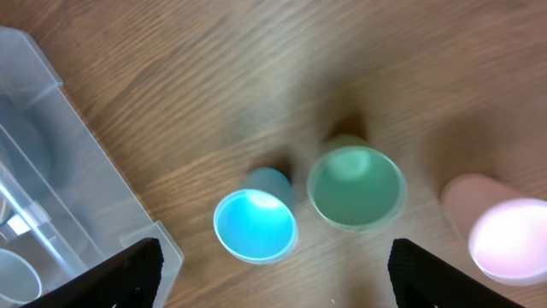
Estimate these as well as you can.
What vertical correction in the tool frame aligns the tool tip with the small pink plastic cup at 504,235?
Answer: down: 9.9 cm
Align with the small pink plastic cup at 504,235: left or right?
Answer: right
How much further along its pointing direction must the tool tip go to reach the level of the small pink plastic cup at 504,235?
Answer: 12.3 cm
